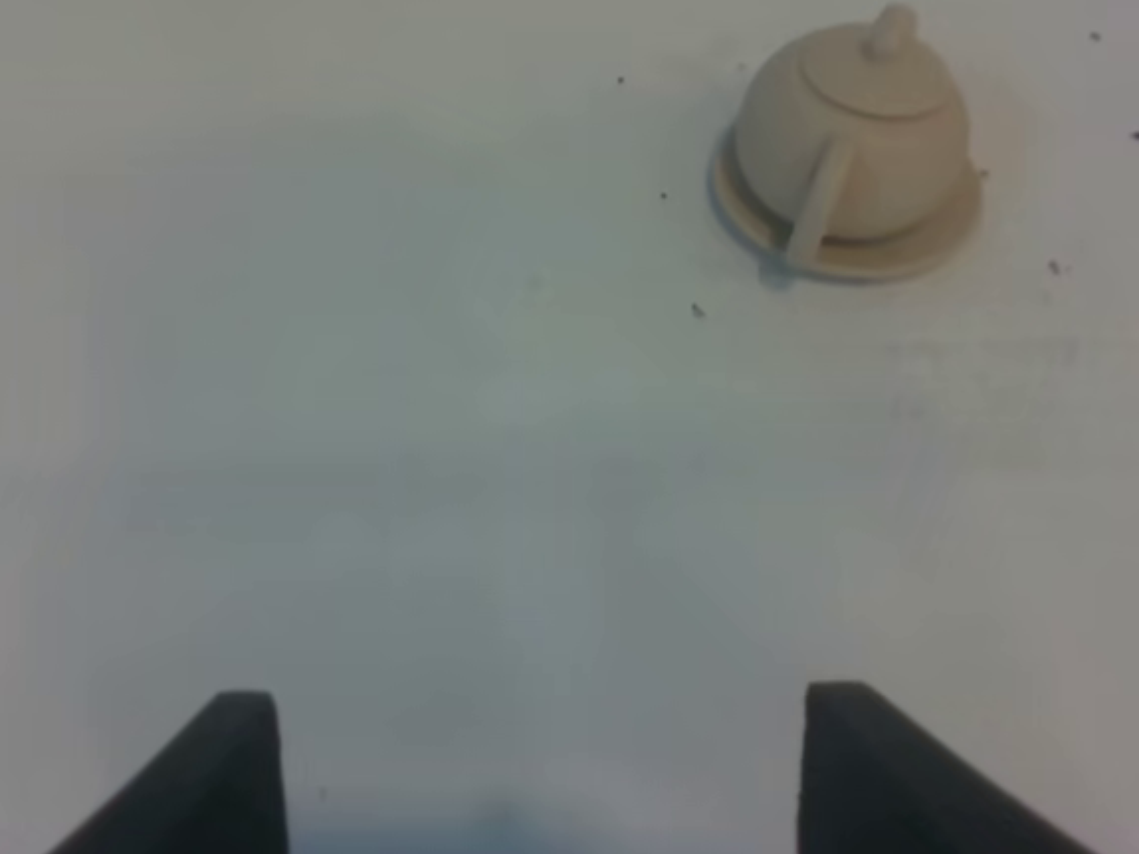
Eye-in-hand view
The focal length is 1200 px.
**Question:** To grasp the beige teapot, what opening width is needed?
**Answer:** About 96 millimeters.

